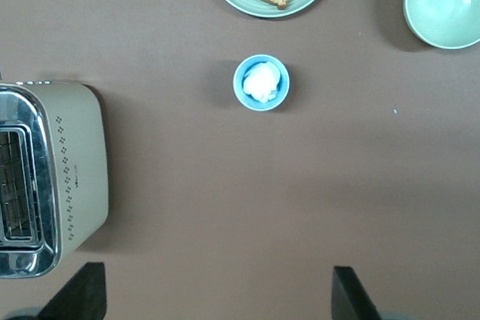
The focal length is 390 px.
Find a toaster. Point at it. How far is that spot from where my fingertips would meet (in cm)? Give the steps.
Where the fingertips would meet: at (219, 287), depth: about 16.4 cm
Toaster: at (36, 131), depth: about 46.0 cm
Forward = object depth - fingertip depth = 46.0 - 16.4 = 29.6 cm
Right of the fingertips: about -23.9 cm
Down from the fingertips: about -7.4 cm
Total distance = sqrt(forward^2 + right^2 + down^2) = sqrt(29.6^2 + (-23.9)^2 + (-7.4)^2) = 38.8 cm
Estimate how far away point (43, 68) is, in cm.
62.6
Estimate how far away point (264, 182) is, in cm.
63.6
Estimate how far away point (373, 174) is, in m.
0.62
